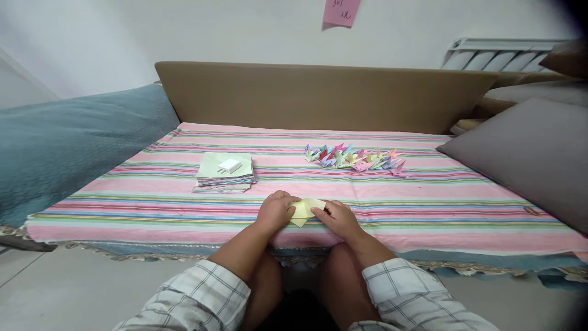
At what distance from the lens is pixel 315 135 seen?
72.0 centimetres

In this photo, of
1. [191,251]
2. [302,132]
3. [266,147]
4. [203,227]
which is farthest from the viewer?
[302,132]

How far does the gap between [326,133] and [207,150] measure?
0.553m

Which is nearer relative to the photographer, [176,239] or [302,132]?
[176,239]

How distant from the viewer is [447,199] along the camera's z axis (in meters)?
0.417

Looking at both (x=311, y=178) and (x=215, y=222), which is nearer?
(x=215, y=222)

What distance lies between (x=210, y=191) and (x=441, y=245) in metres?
0.582

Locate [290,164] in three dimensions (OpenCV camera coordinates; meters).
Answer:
(0.007, -0.009, 0.534)

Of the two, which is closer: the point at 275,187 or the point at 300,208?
the point at 300,208

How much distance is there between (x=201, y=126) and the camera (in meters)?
0.773

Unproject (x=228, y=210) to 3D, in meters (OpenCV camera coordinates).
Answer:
(-0.147, 0.144, 0.360)

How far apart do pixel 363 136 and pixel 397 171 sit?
1.108 feet

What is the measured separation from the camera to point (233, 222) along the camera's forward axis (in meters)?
0.339

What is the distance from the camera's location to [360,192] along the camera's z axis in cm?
43.1

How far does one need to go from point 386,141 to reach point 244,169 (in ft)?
2.251

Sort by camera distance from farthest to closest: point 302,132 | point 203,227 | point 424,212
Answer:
point 302,132 > point 424,212 > point 203,227

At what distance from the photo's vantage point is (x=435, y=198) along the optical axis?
0.417 metres

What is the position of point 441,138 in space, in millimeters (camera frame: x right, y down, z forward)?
(818, -196, 785)

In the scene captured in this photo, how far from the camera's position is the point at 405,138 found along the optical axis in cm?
74.5

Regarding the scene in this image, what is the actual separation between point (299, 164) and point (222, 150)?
319 millimetres

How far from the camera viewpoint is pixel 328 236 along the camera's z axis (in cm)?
33.4

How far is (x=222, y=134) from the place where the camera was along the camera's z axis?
2.251 ft

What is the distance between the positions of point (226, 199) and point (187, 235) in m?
0.126
